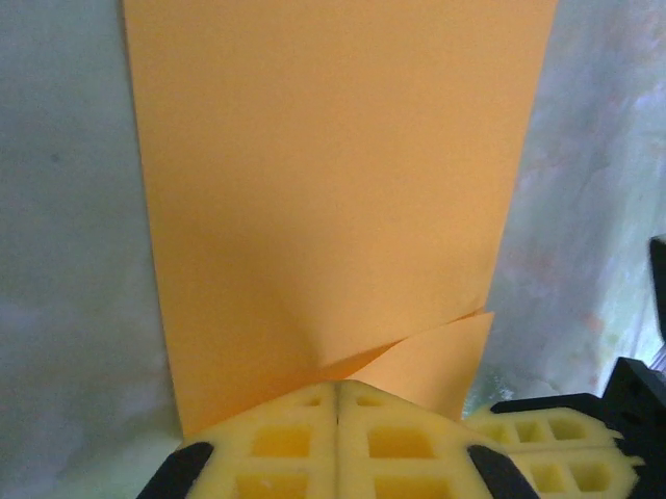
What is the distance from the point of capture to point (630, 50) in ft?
0.521

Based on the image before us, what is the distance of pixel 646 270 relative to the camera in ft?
0.973

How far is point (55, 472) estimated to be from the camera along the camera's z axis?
63mm

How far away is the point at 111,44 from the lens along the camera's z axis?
0.052 m

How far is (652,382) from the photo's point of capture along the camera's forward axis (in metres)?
0.151

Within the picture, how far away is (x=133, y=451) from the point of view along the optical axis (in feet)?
0.232

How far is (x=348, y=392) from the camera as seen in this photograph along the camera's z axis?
0.272 feet

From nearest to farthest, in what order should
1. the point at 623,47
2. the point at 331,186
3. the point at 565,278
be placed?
the point at 331,186, the point at 623,47, the point at 565,278

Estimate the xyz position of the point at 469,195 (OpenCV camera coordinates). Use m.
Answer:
(0.039, -0.015, 0.115)

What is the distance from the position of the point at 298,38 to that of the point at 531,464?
13.2 cm

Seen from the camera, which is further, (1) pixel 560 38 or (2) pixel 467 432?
(1) pixel 560 38

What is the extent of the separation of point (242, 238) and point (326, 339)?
0.034 metres

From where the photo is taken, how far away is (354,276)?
94mm

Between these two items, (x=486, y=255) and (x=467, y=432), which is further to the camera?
(x=486, y=255)

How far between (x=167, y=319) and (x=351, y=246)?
41 millimetres

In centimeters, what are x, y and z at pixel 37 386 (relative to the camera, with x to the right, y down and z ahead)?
(-4.2, 2.0, 5.8)

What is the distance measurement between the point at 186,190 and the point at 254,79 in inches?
0.82
